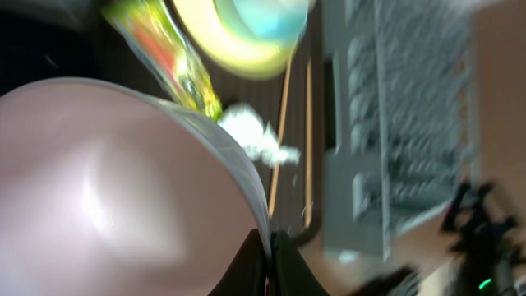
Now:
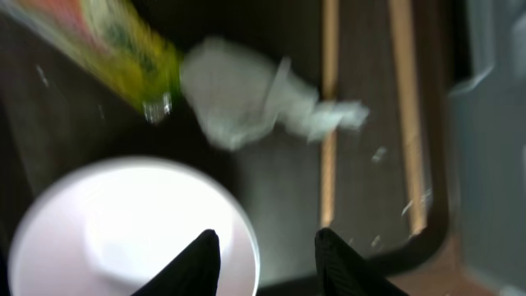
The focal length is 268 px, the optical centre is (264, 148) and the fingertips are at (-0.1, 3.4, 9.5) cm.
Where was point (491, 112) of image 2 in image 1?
[340, 165]
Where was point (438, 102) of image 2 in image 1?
[320, 157]
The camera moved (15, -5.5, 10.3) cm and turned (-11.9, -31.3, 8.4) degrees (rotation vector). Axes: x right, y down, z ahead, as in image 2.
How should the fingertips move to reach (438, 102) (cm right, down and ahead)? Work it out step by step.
Same point in image 1: (320, 157)
Lens distortion: small
Without the rotation = (320, 157) rotated by (11.9, 31.3, -8.4) degrees = (515, 68)
Disparity in x = 515 − 438 = 77 px
Pixels from centre = 515 − 264 = 251 px
Depth = (focal length × move right − pixels from centre × move ahead) ÷ disparity = (268 × 15 − 251 × 10.3) ÷ 77 = (4020 − 2585.3) ÷ 77 = 1434.7 ÷ 77 = 18.6 cm
Right of the camera = (x − centre x) × depth ÷ focal length = (438 − 264) × 18.6 ÷ 268 = 12.1 cm
Down from the camera = (y − centre y) × depth ÷ focal length = (102 − 148) × 18.6 ÷ 268 = -3.2 cm
From the fingertips = (right, down, depth) − fingertips = (12.1, -3.2, 18.6) − (-0.1, 3.4, 9.5) = (12.2, -6.6, 9.1) cm
Between the fingers? no
